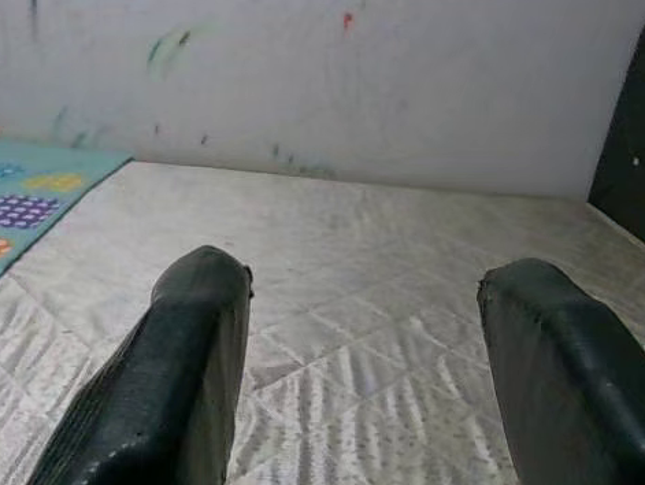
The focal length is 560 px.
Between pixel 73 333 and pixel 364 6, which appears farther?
pixel 364 6

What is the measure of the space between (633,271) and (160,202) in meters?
0.964

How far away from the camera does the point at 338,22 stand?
129.7 cm

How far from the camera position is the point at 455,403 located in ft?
2.252

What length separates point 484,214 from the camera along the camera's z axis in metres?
1.306

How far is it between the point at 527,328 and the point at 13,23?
4.895 feet

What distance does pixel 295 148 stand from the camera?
141.1 cm

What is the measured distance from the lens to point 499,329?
0.318ft

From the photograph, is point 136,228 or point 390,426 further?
point 136,228

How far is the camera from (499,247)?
1.141 metres

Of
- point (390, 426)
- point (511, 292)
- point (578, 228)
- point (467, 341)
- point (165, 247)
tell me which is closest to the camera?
point (511, 292)

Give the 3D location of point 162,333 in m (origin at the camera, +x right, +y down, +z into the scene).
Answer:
(-0.020, 0.011, 0.069)

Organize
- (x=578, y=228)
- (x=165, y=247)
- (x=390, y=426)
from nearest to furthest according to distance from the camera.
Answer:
(x=390, y=426)
(x=165, y=247)
(x=578, y=228)

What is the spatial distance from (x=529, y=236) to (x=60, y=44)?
114.7 centimetres

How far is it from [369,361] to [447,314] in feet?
0.646

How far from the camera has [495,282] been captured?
9.9cm

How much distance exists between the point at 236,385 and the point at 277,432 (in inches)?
21.73

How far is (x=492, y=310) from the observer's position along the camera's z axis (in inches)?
3.95

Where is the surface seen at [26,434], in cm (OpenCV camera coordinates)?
(-30.1, 19.6, 56.4)

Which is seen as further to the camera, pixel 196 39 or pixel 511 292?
pixel 196 39

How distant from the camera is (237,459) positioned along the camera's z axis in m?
0.567

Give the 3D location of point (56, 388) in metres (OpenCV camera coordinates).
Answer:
(-0.302, 0.166, 0.632)

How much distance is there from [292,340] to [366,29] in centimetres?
84.0
